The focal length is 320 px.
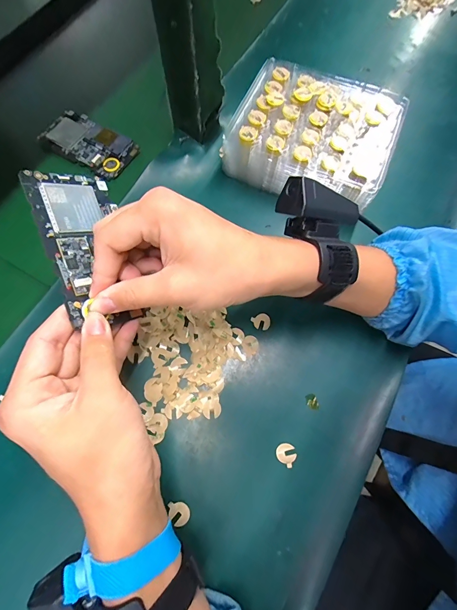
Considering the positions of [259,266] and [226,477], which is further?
[226,477]

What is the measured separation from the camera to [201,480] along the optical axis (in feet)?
0.921

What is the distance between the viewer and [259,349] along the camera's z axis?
31.8 cm

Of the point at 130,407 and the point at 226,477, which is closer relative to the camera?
the point at 130,407

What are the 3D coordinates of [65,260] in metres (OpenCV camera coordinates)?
(-0.119, -0.033, 0.231)

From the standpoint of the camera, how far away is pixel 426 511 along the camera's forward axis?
37.6cm

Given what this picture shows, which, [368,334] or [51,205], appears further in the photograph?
[368,334]

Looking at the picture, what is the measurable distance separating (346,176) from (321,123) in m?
0.072

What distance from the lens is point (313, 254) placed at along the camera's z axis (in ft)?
0.769

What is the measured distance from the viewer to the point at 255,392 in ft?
1.005

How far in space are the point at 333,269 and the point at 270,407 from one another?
5.78 inches

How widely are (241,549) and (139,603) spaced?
108mm

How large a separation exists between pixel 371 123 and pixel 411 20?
1.052ft

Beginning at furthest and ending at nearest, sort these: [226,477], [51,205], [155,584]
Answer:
[226,477] > [51,205] > [155,584]

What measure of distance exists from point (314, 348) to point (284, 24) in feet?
1.558

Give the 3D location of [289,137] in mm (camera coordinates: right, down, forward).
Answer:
(66, -180, 339)

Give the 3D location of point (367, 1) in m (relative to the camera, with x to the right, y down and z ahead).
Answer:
(0.218, -0.476, 0.495)

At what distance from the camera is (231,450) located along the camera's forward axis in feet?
0.949

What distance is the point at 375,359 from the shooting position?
31.6 cm

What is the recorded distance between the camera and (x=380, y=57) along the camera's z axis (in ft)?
1.535

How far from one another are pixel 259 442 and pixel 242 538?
7.6cm

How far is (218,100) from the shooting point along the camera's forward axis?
0.353 m

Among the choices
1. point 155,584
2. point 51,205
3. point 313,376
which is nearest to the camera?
point 155,584
